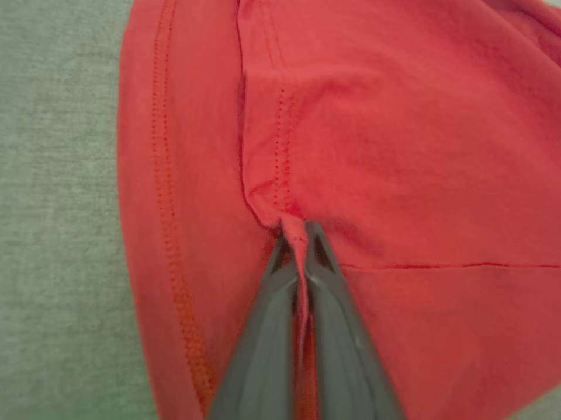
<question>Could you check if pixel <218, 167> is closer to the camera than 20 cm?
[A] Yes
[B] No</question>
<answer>A</answer>
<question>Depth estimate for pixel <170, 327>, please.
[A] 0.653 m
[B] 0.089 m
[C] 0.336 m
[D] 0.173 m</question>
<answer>B</answer>
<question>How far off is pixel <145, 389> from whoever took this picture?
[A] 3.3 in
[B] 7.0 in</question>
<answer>A</answer>
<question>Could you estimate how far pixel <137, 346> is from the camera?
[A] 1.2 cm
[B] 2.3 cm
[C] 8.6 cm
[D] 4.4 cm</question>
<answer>C</answer>
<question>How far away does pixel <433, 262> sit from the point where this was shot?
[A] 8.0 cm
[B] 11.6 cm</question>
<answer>B</answer>
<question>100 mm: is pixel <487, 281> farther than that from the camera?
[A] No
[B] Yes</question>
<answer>B</answer>
